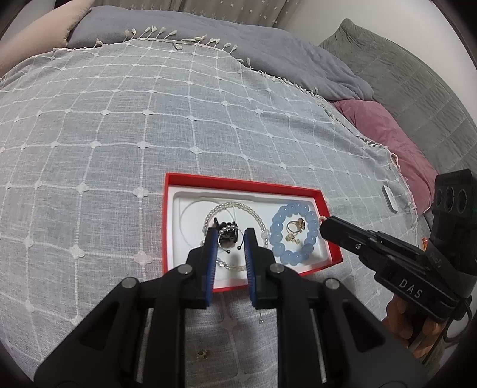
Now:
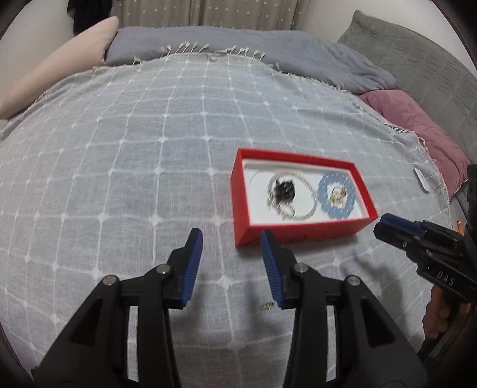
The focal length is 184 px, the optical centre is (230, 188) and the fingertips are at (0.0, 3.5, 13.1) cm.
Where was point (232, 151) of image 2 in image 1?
[169, 166]
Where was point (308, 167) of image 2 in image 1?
[261, 196]
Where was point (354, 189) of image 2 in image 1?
[317, 223]
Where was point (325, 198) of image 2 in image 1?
[279, 239]
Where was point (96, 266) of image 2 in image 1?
[28, 297]
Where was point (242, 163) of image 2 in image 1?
[169, 193]
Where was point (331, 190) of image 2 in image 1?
[287, 227]
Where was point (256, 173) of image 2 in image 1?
[191, 204]
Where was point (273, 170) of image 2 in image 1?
[214, 200]
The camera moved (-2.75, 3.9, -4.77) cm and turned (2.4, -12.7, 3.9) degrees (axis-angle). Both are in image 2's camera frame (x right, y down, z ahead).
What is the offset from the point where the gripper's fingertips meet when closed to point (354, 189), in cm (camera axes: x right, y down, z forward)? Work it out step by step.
Match in image 1: (317, 223)
Lens distortion: too large to triangulate
Estimated depth ≈ 21.4 cm
Right of the camera ≈ 17.2 cm
Down from the camera ≈ 0.1 cm
Offset = (right, down, depth) − fingertips = (17.2, 0.1, 21.4) − (0.0, 3.5, 13.1) = (17.2, -3.4, 8.3) cm
Between the fingers? no
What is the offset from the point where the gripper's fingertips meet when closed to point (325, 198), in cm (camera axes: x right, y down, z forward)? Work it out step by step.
Match in image 1: (279, 239)
Lens distortion: noticeable, but triangulation still works here
With the camera's turn undone = (279, 239) rotated by (-2.4, 12.7, -3.9) degrees = (331, 247)
Disparity in y = 247 − 198 = 49 px
Pixels from centre = 247 − 188 = 59 px
Depth = (focal length × move down − pixels from centre × move ahead) / disparity = (184 × 3.9 − 59 × (-4.77)) / 49 = (717.6 − (-281.43)) / 49 = 999.03 / 49 = 20.4 cm
Right of the camera ≈ 11.6 cm
Down from the camera ≈ 1.2 cm
Offset = (right, down, depth) − fingertips = (11.6, 1.2, 20.4) − (0.0, 3.5, 13.1) = (11.6, -2.3, 7.3) cm
Between the fingers? no
